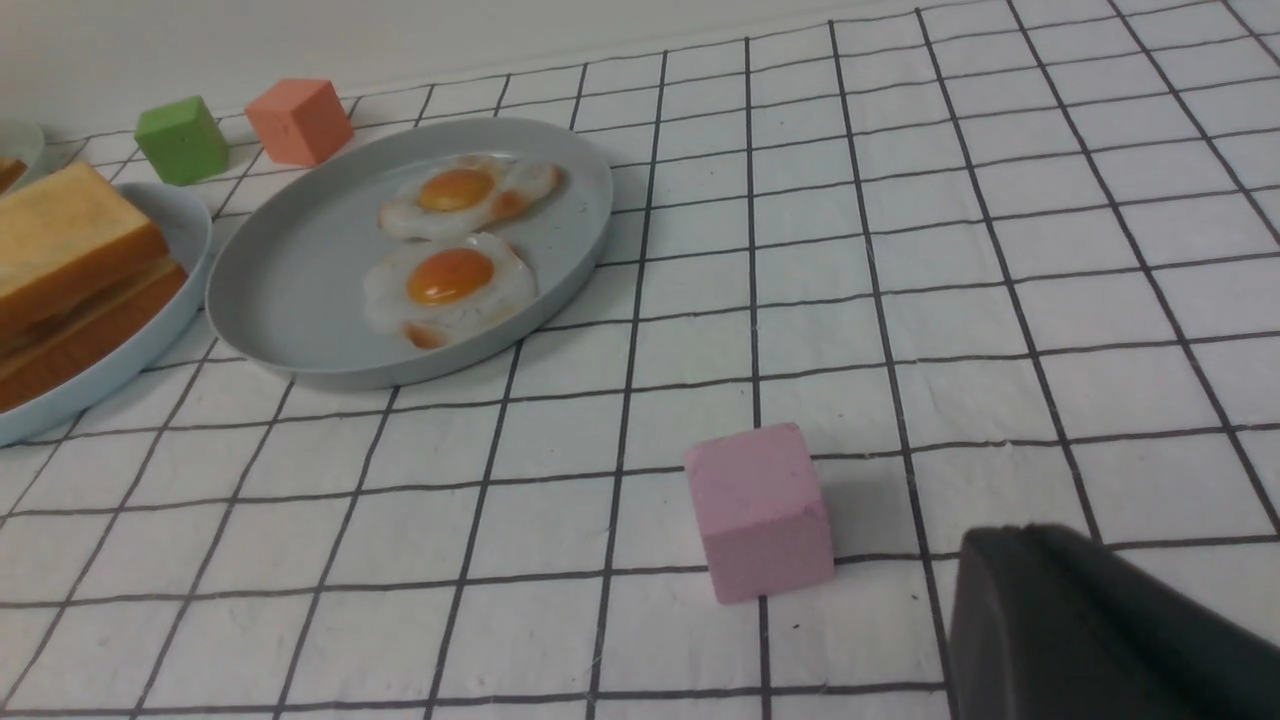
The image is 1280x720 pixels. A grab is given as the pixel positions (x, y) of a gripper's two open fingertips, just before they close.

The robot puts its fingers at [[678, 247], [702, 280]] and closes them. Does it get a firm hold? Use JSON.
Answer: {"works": false, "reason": "misses"}

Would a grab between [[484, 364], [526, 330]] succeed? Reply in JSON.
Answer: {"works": false, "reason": "too_narrow"}

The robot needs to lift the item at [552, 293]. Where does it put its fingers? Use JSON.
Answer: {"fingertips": [[480, 321], [561, 361]]}

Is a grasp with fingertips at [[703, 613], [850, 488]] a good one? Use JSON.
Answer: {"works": true}

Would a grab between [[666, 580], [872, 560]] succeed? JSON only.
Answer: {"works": true}

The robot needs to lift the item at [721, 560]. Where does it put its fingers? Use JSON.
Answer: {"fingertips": [[668, 548], [858, 516]]}

